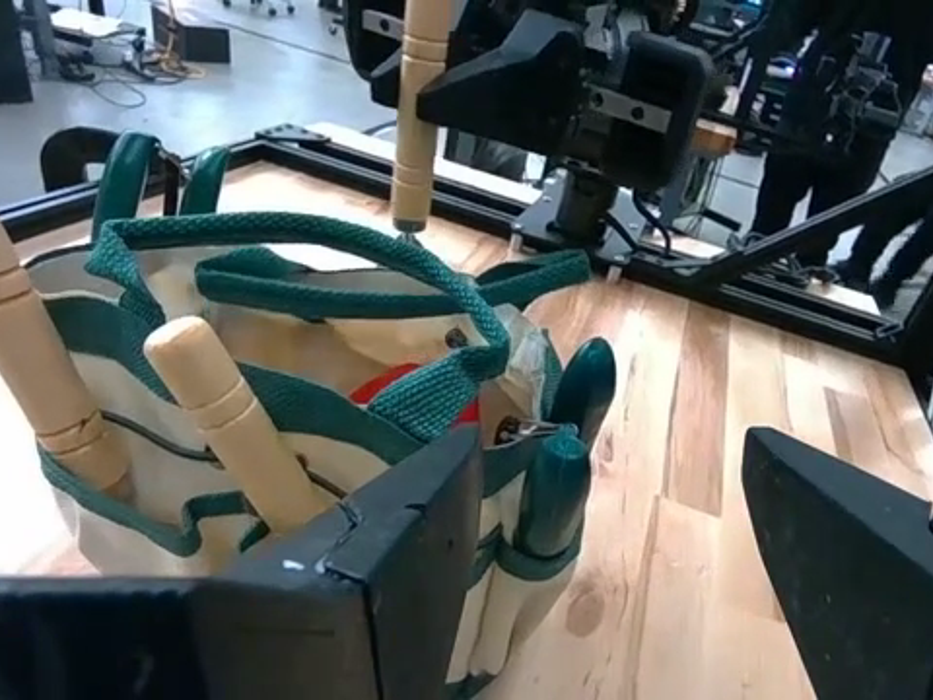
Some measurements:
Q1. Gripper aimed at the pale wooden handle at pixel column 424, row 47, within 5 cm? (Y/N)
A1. N

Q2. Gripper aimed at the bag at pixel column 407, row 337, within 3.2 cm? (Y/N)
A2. N

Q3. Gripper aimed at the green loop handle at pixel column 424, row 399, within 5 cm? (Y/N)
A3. Y

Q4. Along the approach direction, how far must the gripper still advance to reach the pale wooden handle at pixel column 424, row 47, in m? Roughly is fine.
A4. 0.17 m

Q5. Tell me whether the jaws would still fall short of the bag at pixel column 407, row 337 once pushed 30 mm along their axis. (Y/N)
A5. Y

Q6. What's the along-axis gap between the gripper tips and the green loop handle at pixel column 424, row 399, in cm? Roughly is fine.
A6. 3 cm

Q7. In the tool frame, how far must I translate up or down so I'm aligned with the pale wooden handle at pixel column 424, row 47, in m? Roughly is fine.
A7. up: 0.08 m

